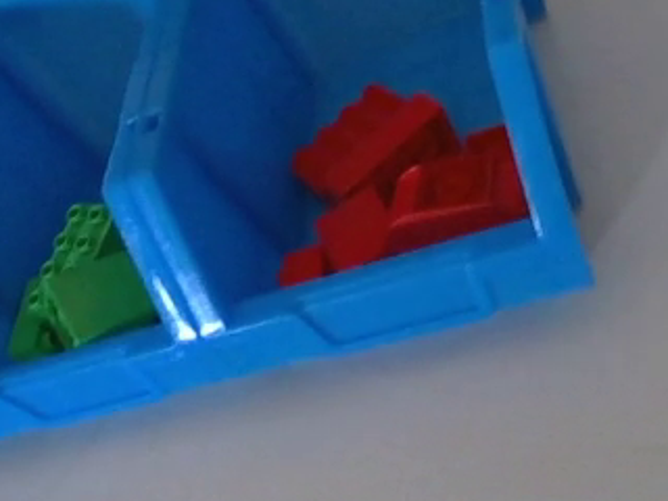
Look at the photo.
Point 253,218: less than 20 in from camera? Yes.
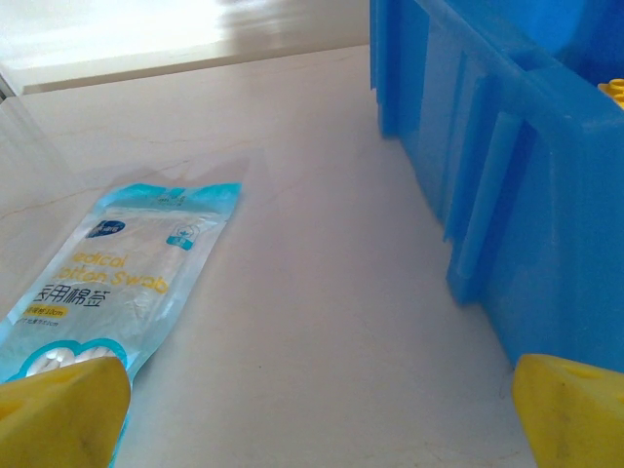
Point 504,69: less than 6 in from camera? Yes.
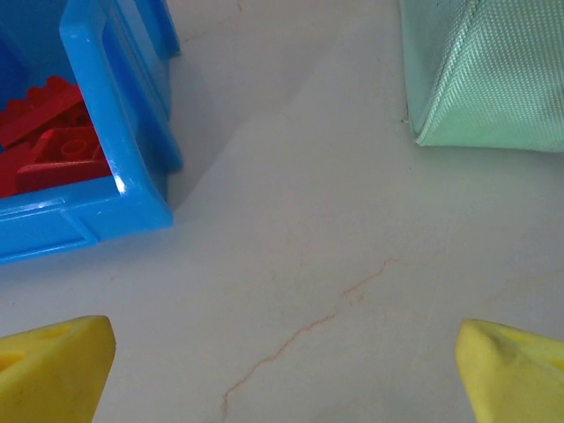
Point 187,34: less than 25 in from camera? Yes.
